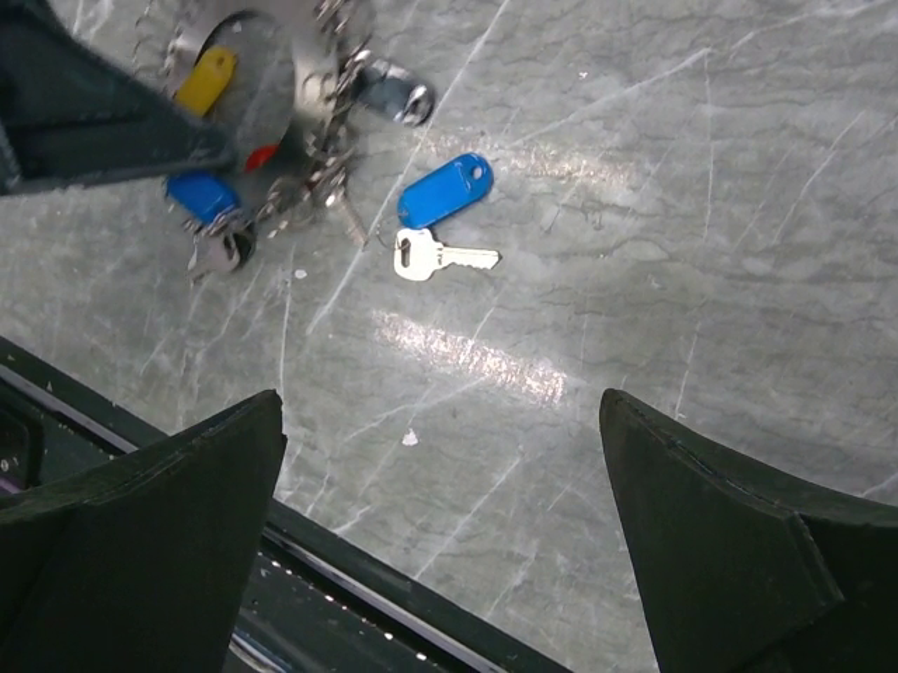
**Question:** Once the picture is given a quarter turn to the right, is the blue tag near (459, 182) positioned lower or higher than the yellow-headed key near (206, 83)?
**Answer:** lower

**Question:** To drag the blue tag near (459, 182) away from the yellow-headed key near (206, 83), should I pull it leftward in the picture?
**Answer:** no

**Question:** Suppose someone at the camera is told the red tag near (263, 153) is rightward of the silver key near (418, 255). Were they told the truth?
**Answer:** no

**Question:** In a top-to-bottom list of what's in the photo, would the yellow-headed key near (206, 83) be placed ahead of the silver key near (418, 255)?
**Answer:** yes

